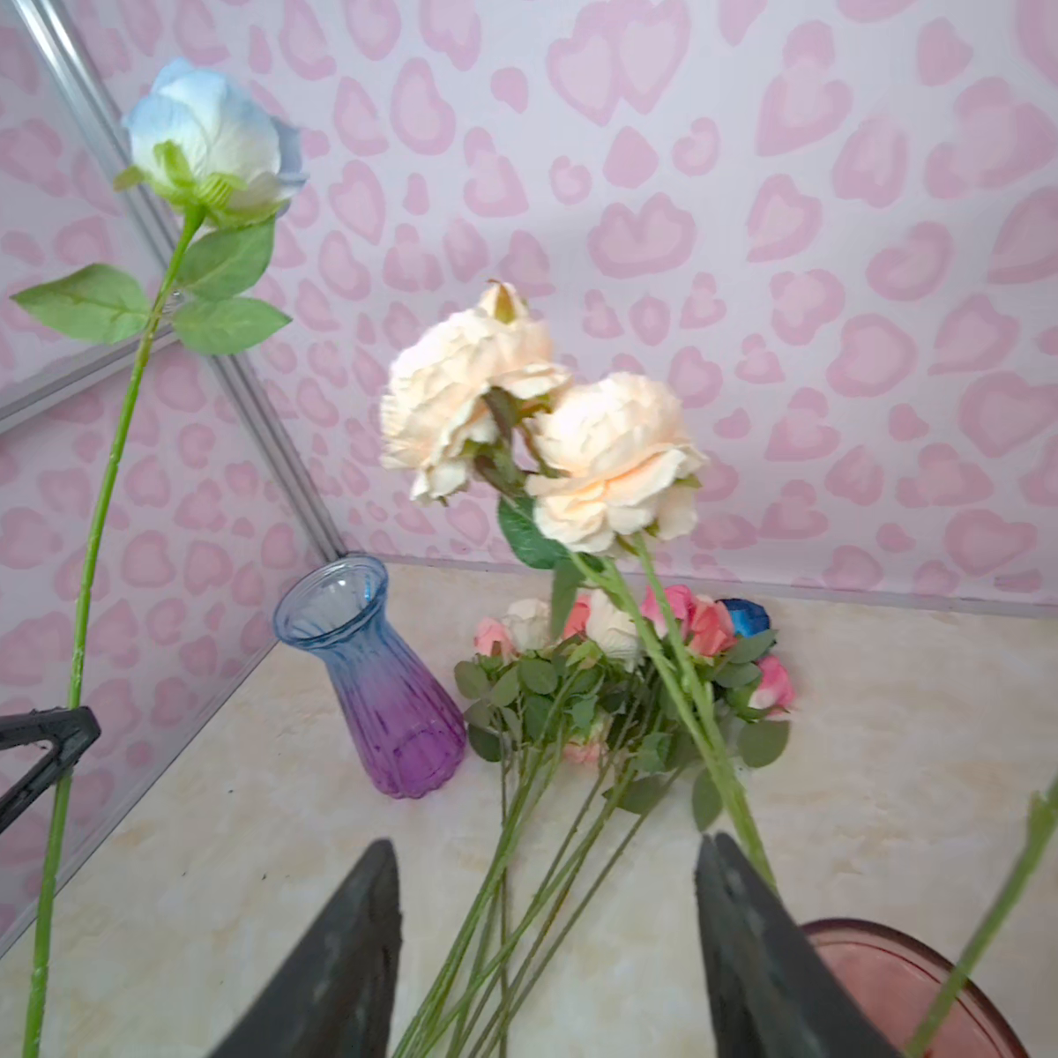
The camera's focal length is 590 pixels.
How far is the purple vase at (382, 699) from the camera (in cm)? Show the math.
Physical size ≈ 22.6 cm
Edge pixels: (315, 570), (429, 791)
Size in the image = sqrt((429 - 315)^2 + (791 - 570)^2) = 249 px
Distance from the camera = focal length * physical size / size in the image = 590 * 22.6 / 249 = 53.6 cm
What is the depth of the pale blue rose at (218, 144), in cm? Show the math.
Physical size ≈ 6.4 cm
Edge pixels: (175, 205), (252, 99)
Size in the image = sqrt((252 - 175)^2 + (205 - 99)^2) = 131 px
Distance from the camera = focal length * physical size / size in the image = 590 * 6.4 / 131 = 28.8 cm
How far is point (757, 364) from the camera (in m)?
0.57
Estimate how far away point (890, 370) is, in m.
0.53
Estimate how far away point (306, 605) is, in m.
0.52
